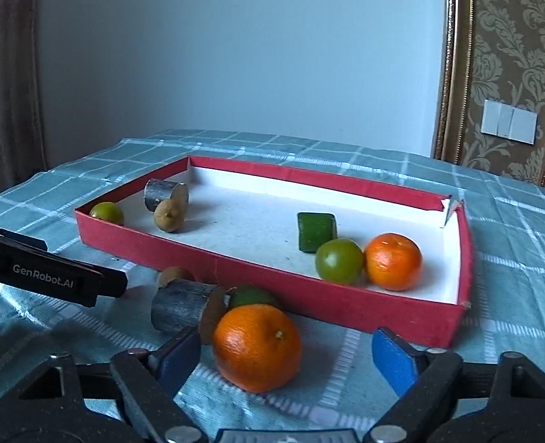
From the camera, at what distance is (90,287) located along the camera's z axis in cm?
16.5

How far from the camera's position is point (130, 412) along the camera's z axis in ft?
0.21

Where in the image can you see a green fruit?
[250,297]

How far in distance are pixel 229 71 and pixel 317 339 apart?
852 millimetres

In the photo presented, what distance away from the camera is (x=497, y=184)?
0.51 meters

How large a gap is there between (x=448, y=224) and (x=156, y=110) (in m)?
0.88

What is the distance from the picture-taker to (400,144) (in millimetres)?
892

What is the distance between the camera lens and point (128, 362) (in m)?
0.08

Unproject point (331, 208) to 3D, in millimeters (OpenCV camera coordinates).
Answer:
(63, -14, 368)

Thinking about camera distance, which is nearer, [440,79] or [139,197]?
[139,197]

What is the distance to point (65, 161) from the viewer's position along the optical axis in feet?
3.46

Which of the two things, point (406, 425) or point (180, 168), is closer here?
point (406, 425)

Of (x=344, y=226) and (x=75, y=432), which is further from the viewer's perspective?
(x=344, y=226)

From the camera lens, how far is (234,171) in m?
0.41

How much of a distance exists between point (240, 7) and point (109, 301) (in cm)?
86.5

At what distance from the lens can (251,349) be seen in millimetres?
148

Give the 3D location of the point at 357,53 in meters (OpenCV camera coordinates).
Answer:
(0.214, -0.440, 0.817)

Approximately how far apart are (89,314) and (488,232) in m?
0.39
